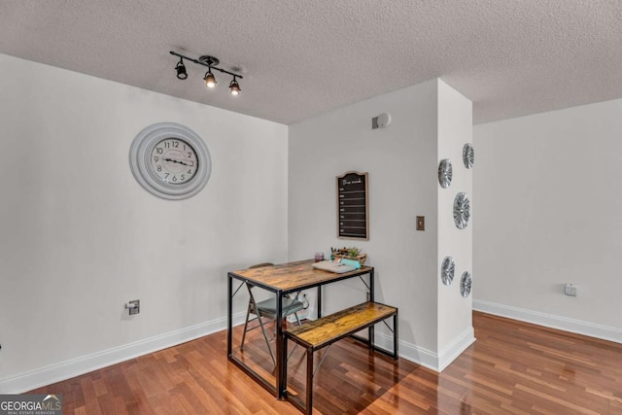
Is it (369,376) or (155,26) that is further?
(369,376)

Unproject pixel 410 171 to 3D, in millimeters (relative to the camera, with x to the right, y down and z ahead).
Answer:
(886, -320, 2631)

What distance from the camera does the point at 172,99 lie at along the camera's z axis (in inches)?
115

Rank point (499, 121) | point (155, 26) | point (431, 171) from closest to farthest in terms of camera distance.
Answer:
point (155, 26) → point (431, 171) → point (499, 121)

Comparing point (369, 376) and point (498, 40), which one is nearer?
point (498, 40)

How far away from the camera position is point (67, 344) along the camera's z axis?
7.72 ft

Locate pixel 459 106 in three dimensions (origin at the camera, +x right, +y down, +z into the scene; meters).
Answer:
(1.39, -0.95, 2.77)

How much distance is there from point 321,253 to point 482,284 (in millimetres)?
2213

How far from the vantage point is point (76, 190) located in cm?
241

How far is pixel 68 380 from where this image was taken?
2311mm

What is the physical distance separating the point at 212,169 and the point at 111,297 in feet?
4.95

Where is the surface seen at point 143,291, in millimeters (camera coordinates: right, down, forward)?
(-1554, 775, 2742)

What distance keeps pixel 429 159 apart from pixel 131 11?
2.28 metres

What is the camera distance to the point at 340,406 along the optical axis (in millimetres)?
1994

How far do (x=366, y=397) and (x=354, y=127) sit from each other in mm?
2392

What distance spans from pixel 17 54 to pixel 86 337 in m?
2.22

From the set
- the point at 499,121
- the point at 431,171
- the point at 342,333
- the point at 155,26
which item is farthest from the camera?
the point at 499,121

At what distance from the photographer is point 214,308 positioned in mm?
3215

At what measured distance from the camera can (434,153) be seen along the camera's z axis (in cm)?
247

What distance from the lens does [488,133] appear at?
376 centimetres

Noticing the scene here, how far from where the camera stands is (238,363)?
252cm

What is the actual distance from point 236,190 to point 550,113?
3.61 m

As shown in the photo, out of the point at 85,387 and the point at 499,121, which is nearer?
the point at 85,387
